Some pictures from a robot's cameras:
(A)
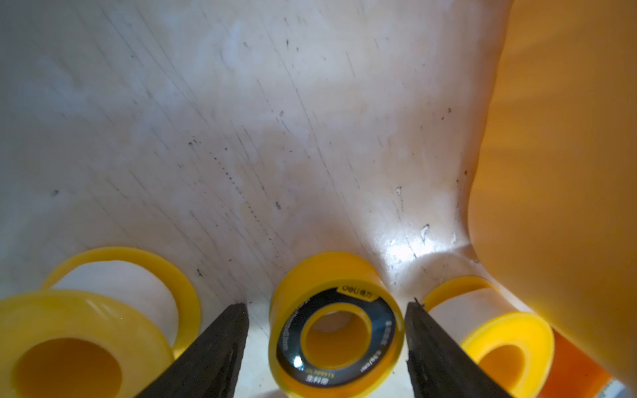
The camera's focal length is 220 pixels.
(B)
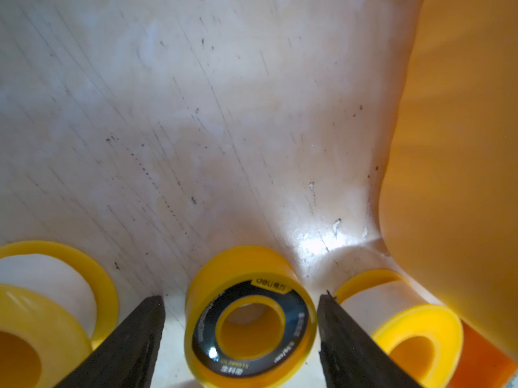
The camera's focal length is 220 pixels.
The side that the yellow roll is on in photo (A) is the right.
